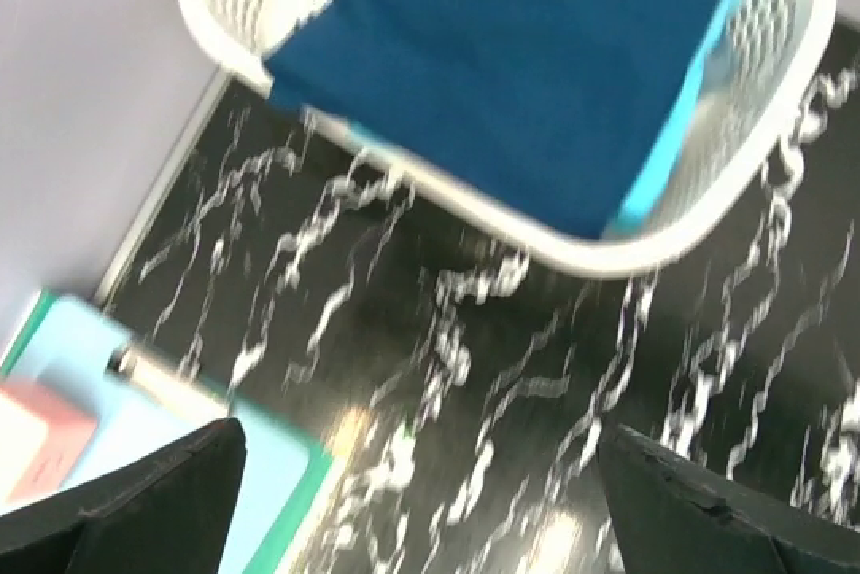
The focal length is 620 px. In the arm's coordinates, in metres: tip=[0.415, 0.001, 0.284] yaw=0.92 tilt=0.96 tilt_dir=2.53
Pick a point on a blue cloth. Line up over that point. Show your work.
Blue cloth: at (531, 83)
Going straight down, the gripper lands at: (448, 424)
Error right in the picture ≈ 0.046 m
Error up in the picture ≈ 0.192 m
Picture right, in the arm's axes = (cos(yaw), sin(yaw)) = (cos(0.92), sin(0.92)) = (0.606, 0.796)
Picture up, in the arm's axes = (-sin(yaw), cos(yaw)) = (-0.796, 0.606)
Move = error right × picture right + error up × picture up = 0.046 × (0.606, 0.796) + 0.192 × (-0.796, 0.606) = (-0.125, 0.153) m
Target = tip + move = (0.415, 0.001) + (-0.125, 0.153) = (0.290, 0.154) m
Length of the move = √((-0.125)² + 0.153²) = 0.198 m
Lined up before the move (within 0.02 m)? 0.198 ≥ 0.02, so no
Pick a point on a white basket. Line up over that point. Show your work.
White basket: at (239, 11)
Going straight down, the gripper lands at: (448, 424)
Error right in the picture ≈ -0.140 m
Error up in the picture ≈ 0.270 m
Picture right, in the arm's axes = (cos(yaw), sin(yaw)) = (cos(0.92), sin(0.92)) = (0.606, 0.796)
Picture up, in the arm's axes = (-sin(yaw), cos(yaw)) = (-0.796, 0.606)
Move = error right × picture right + error up × picture up = -0.140 × (0.606, 0.796) + 0.270 × (-0.796, 0.606) = (-0.300, 0.052) m
Target = tip + move = (0.415, 0.001) + (-0.300, 0.052) = (0.115, 0.053) m
Length of the move = √((-0.300)² + 0.052²) = 0.304 m
Lined up before the move (within 0.02 m)? 0.304 ≥ 0.02, so no
